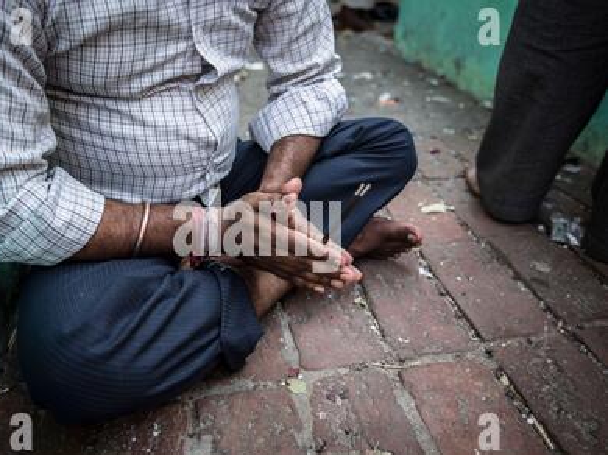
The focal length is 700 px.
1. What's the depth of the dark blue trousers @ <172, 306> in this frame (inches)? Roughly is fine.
44 in
